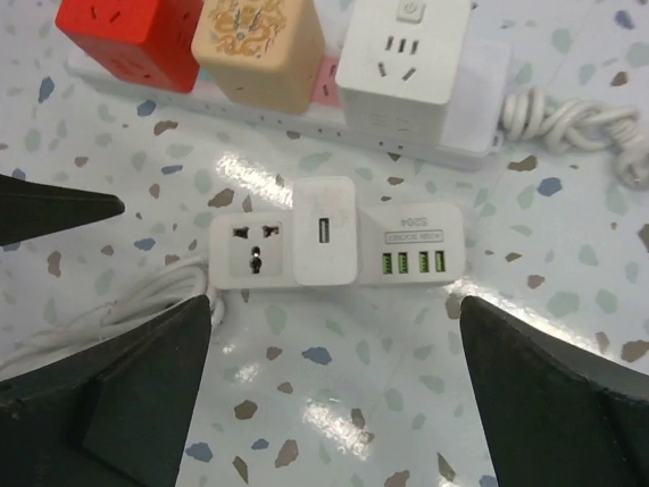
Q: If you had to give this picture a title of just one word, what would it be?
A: Sockets
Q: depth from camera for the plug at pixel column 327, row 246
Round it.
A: approximately 0.22 meters
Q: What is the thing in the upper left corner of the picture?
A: A red cube-shaped socket adapter
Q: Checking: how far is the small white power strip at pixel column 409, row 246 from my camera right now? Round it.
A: approximately 0.27 meters
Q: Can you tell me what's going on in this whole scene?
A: Two power strips with white cords lie on a pale, speckled surface. The one in the middle has a socket and USB ports, while the one behind it holds red, tan and white cube-shaped adapters. Dark gripper parts reach in from the left and the bottom corners.
